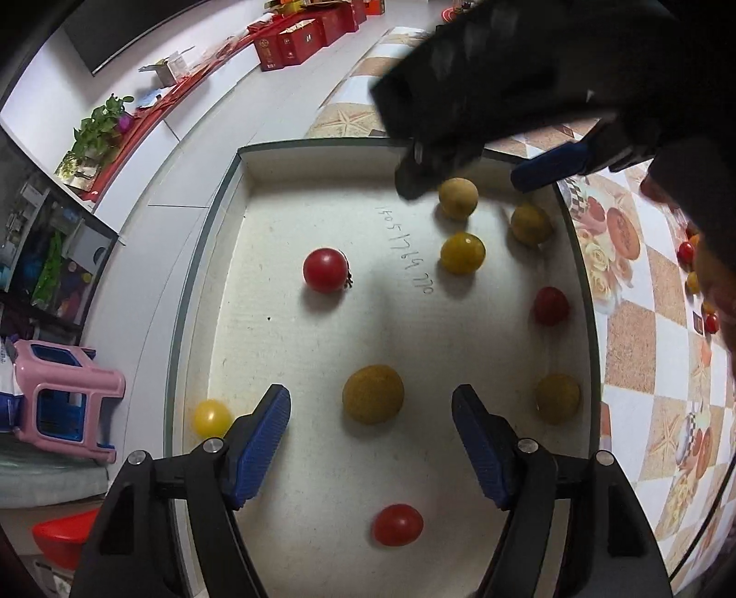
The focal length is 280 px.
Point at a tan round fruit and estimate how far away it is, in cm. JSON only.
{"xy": [374, 391], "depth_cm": 11.5}
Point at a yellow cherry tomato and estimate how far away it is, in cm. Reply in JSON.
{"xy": [463, 252], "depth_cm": 13.8}
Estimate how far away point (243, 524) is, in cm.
11.6
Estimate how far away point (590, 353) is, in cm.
11.1
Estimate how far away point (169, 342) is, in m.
0.760
